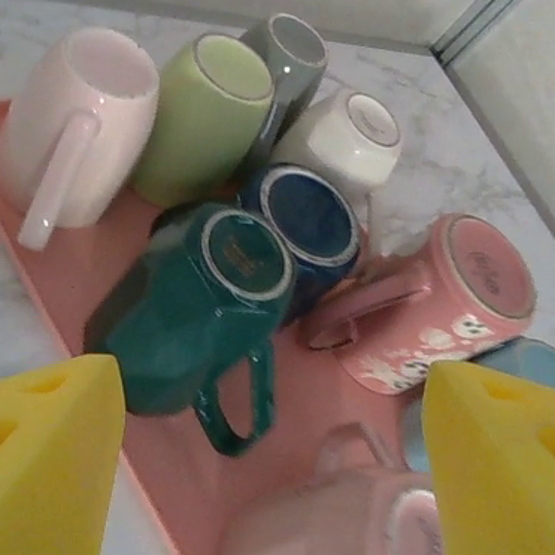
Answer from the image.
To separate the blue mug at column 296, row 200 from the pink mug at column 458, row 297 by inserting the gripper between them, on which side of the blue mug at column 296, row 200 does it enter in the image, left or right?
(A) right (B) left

A

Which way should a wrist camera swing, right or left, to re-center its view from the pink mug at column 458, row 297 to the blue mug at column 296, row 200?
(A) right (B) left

B

